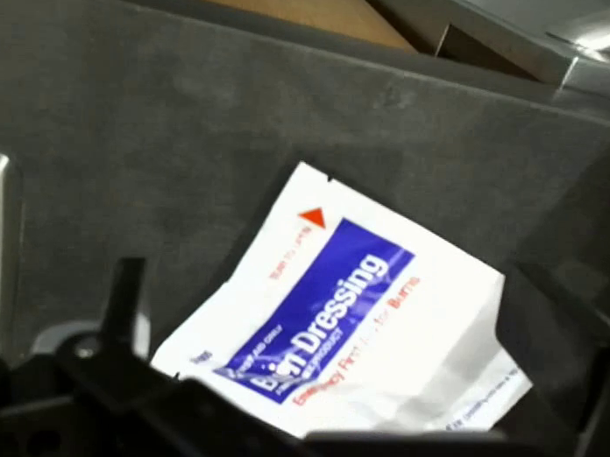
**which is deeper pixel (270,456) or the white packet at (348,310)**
the white packet at (348,310)

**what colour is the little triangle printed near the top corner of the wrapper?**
the little triangle is red-orange.

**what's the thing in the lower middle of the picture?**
it's a burn dressing in a sealed packet.

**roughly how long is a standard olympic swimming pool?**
50 metres

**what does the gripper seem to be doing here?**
reaching for a packet

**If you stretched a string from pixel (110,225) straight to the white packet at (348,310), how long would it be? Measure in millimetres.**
~97 mm

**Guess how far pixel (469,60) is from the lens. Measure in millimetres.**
~357 mm

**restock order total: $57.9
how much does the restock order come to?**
$57.9

